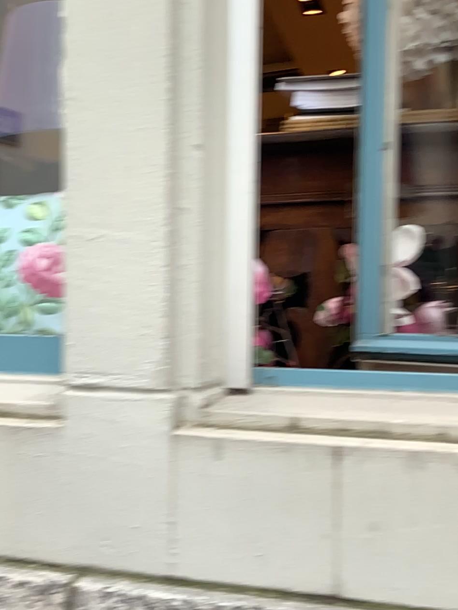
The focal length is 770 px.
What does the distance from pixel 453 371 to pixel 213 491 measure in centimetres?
53

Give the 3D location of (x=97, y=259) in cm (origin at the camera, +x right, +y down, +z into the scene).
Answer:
(-13, -5, 78)

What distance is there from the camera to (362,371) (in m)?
0.90

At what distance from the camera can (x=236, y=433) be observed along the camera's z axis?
709mm

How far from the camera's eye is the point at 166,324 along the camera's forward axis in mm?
764

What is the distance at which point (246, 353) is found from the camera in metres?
0.82

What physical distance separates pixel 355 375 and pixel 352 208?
2.13 ft

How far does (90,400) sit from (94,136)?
0.85 ft

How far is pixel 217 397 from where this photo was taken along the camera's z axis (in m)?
0.80

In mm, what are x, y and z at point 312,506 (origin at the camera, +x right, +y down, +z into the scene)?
(74, 181, 690)

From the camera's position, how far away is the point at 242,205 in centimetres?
80

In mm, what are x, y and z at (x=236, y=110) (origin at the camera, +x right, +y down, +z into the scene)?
(7, -202, 810)

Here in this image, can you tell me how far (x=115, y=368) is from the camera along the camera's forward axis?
80 centimetres

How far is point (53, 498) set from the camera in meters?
0.76

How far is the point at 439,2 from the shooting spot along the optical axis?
1373 mm

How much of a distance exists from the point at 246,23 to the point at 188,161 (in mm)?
164

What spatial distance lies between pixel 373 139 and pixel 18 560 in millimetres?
890
